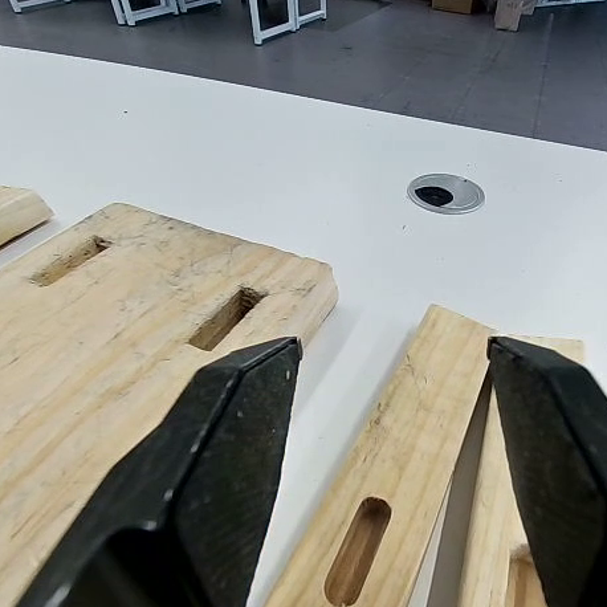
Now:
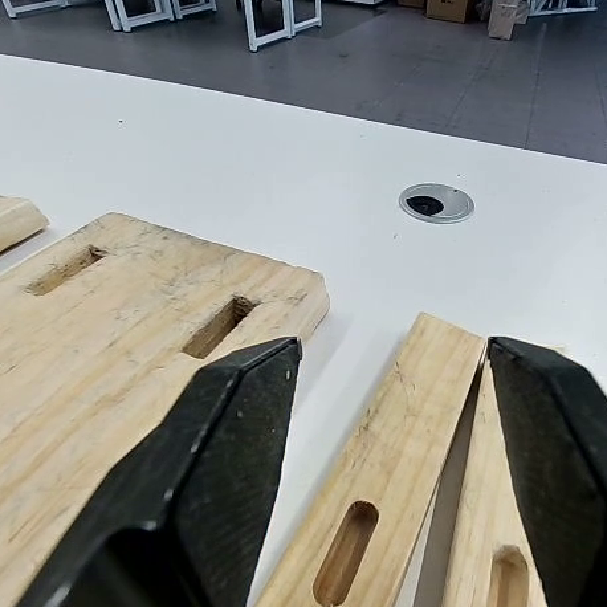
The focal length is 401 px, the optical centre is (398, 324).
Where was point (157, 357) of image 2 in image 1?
[162, 349]
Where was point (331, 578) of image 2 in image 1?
[343, 577]
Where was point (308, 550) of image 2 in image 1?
[319, 548]
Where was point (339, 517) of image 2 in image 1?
[351, 514]
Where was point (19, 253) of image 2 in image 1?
[23, 244]
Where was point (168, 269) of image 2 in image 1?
[174, 260]
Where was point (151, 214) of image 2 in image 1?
[156, 205]
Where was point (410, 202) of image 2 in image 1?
[418, 192]
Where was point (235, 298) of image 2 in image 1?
[242, 290]
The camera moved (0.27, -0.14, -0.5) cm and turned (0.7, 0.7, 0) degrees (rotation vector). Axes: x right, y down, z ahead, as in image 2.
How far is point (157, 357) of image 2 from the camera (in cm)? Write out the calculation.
Same point in image 1: (162, 349)
Lens distortion: small
Corrected for the turn = (162, 349) rotated by (-0.7, -0.7, 0) degrees = (155, 354)
Shift in y = 354 − 357 = -3 px, too small to triangulate
Estimated depth ≈ 15.9 cm
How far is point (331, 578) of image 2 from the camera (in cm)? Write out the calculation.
Same point in image 1: (343, 577)
Lens distortion: small
Corrected for the turn = (343, 577) rotated by (-0.7, -0.7, 0) degrees = (338, 584)
Shift in x = 338 − 331 = 7 px, too small to triangulate
Estimated depth ≈ 12.3 cm
